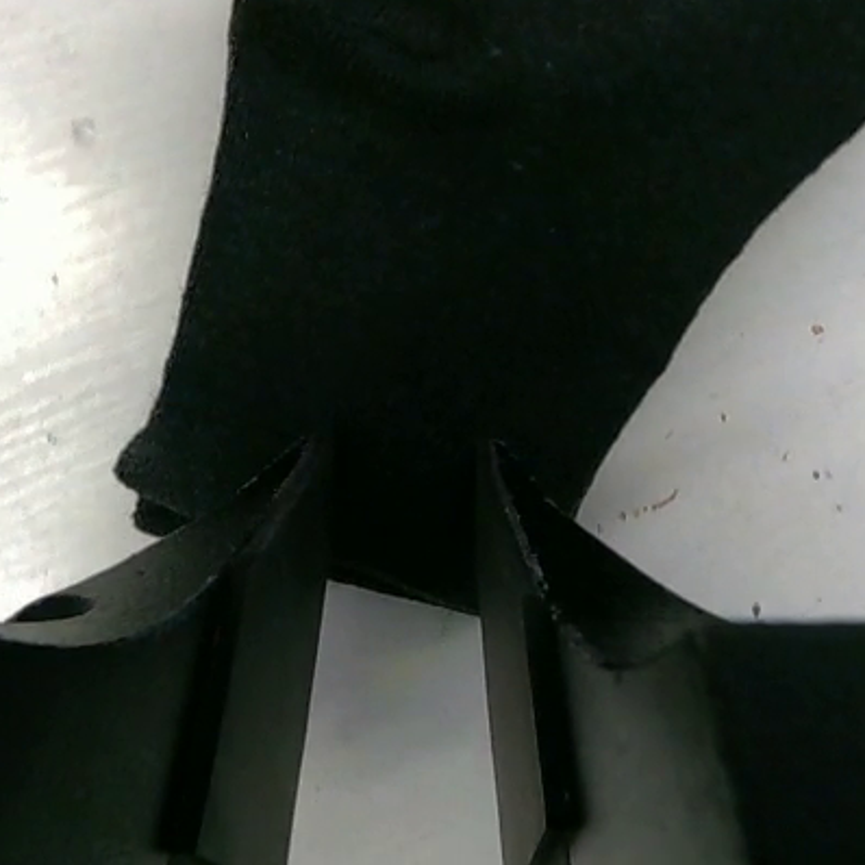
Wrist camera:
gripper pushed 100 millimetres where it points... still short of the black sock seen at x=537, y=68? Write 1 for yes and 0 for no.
0
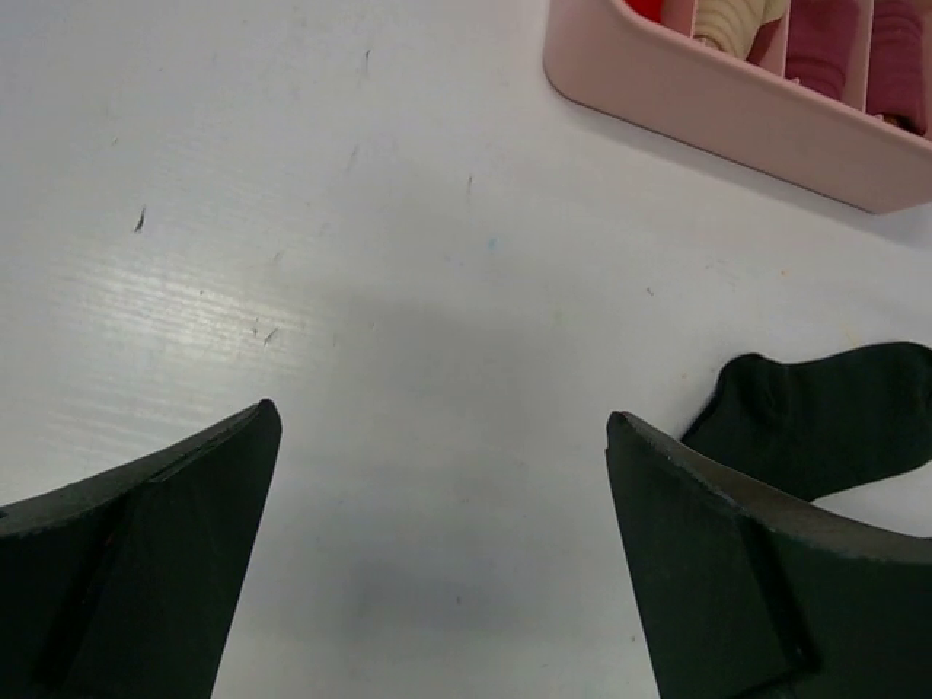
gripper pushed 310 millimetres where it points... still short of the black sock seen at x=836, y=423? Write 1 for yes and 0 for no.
0
